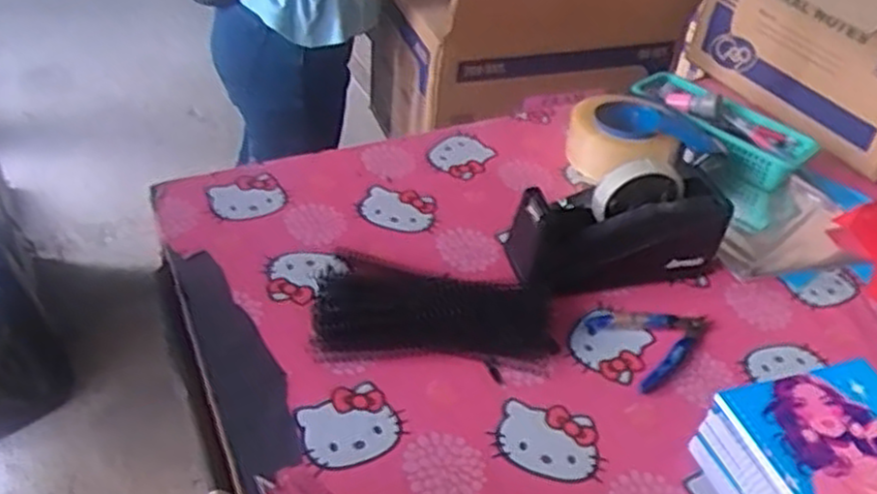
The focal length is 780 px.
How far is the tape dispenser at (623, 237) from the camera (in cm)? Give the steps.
Edge pixels: (504, 250), (732, 213)
Actual span parallel to the image plane ≈ 22.6 cm
Span in pixels = √((732 − 504)² + (250 − 213)²) = 231 px
Depth = focal length × actual span / span in pixels = 780 × 22.6 / 231 = 76.3 cm
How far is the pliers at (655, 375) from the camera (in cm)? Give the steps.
Edge pixels: (583, 325), (709, 325)
Actual span parallel to the image plane ≈ 11.6 cm
Span in pixels = 709 − 583 = 126 px
Depth = focal length × actual span / span in pixels = 780 × 11.6 / 126 = 71.8 cm
